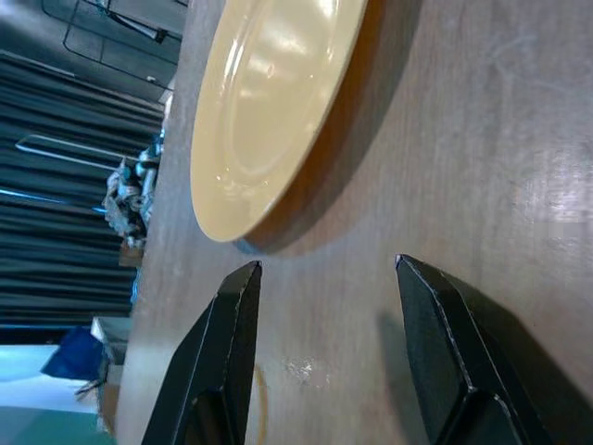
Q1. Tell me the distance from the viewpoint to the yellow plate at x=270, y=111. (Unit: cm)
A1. 21.4

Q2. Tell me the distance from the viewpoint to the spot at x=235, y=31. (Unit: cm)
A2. 27.8

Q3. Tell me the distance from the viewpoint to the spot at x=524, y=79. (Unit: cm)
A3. 9.1

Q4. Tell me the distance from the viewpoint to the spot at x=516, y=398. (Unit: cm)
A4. 6.2

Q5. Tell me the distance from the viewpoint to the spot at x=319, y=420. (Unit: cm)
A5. 14.1

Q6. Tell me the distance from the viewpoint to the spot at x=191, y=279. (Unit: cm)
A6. 30.4

